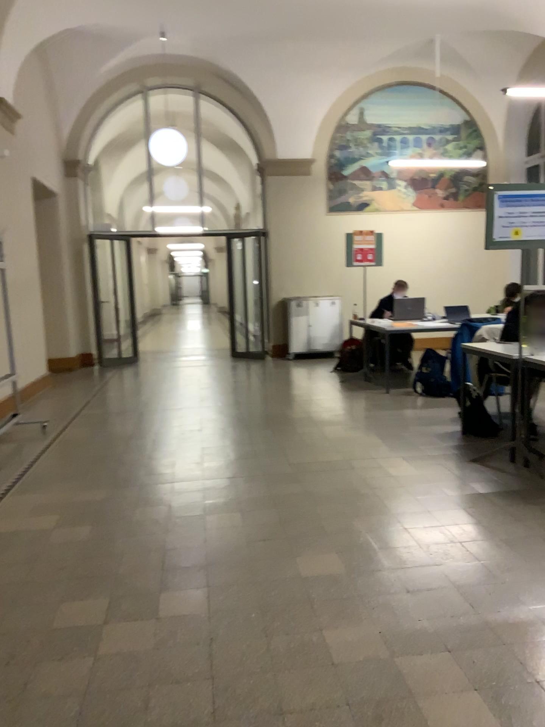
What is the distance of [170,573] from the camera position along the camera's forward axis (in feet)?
8.71

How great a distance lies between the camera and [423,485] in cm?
364

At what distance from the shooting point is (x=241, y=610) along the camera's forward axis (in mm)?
2330

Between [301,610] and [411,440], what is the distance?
251 cm

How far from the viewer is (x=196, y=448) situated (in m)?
4.53

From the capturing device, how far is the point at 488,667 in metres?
1.95

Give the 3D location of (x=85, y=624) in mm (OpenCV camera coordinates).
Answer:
(-702, 1015, 2285)

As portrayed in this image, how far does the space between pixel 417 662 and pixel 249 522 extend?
4.38 feet

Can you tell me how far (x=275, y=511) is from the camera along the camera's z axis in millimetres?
3314

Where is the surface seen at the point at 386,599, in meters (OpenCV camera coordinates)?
(0.45, 0.95, 2.37)

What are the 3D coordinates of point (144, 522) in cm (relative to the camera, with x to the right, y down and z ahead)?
(-67, 89, 322)

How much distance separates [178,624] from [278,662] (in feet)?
1.46

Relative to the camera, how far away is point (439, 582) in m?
2.49

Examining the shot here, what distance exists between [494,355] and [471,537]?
5.70 feet

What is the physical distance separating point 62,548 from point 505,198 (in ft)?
10.6

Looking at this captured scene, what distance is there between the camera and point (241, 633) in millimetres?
2178

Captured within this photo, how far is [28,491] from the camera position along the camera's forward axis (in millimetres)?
3748
